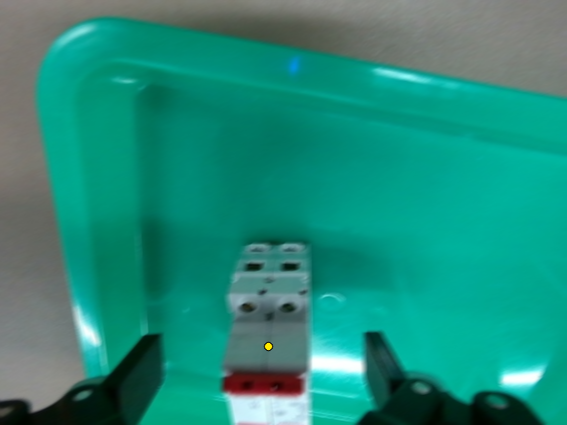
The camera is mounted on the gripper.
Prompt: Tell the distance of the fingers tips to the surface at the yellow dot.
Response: 2.7cm

